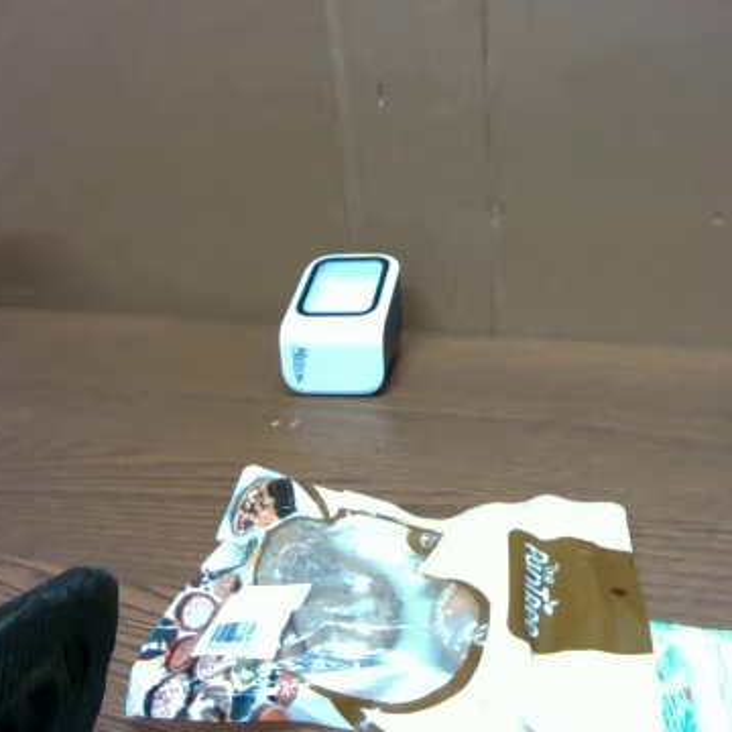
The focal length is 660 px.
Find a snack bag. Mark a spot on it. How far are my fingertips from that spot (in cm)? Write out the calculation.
Where the fingertips would meet: pixel (434, 605), depth ≈ 9.5 cm
Snack bag: pixel (367, 617), depth ≈ 30.8 cm
Ahead = object depth - fingertip depth = 30.8 - 9.5 = 21.3 cm
Right of the fingertips ≈ -3.2 cm
Down from the fingertips ≈ 8.4 cm
Distance = √(ahead² + right² + down²) = √(21.3² + (-3.2)² + 8.4²) = 23.1 cm
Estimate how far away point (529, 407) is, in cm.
52.1
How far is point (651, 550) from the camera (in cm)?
36.6
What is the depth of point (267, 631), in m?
0.29
